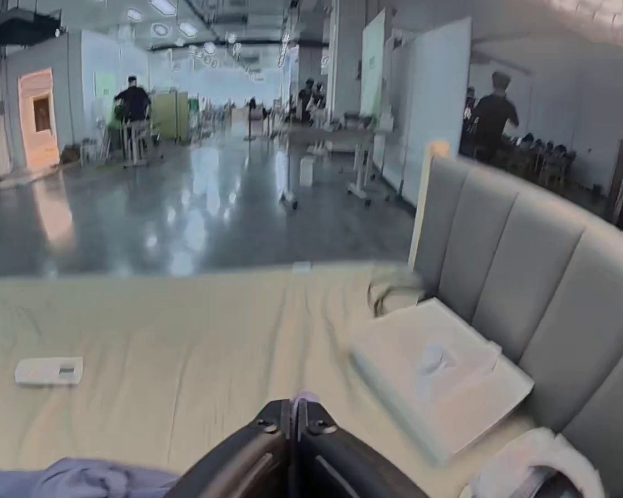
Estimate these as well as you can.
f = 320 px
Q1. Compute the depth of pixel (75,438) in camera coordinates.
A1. About 0.344 m.

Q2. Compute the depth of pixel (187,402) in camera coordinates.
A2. About 0.454 m.

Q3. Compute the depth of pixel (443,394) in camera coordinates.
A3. About 0.424 m.

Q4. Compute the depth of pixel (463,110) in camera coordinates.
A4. About 2.069 m.

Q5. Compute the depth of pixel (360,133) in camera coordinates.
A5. About 3.021 m.

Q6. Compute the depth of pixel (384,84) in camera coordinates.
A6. About 3.315 m.

